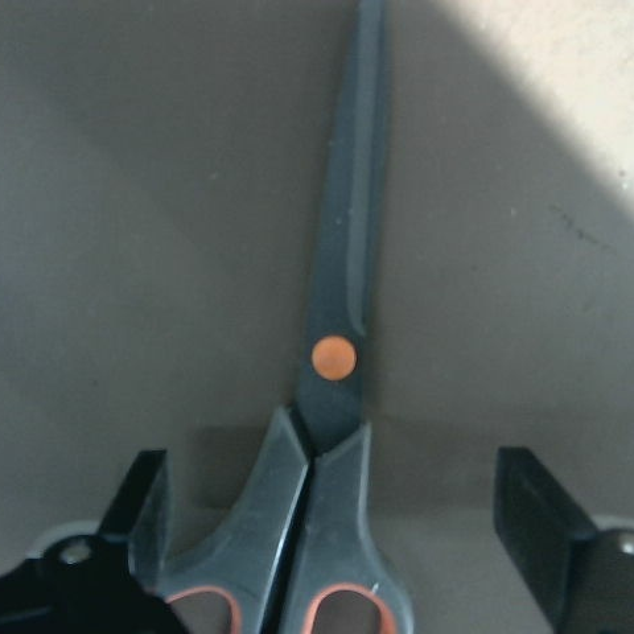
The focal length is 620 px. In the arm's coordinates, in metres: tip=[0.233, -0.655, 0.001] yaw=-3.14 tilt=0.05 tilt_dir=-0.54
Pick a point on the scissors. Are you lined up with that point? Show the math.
Scissors: at (329, 383)
Going straight down, the gripper lands at: (333, 464)
Offset right in the image ≈ -0.002 m
Offset up in the image ≈ 0.024 m
Image right, in the arm's axes = (cos(yaw), sin(yaw)) = (cos(-3.14), sin(-3.14)) = (-1.000, -0.002)
Image up, in the arm's axes = (-sin(yaw), cos(yaw)) = (0.002, -1.000)
Move = offset right × image right + offset up × image up = -0.002 × (-1.000, -0.002) + 0.024 × (0.002, -1.000) = (0.002, -0.024) m
Target = tip + move = (0.233, -0.655) + (0.002, -0.024) = (0.235, -0.679) m
Distance to move = √(0.002² + (-0.024)²) = 0.024 m
Lined up (within 0.02 m)? 0.024 ≥ 0.02, so no
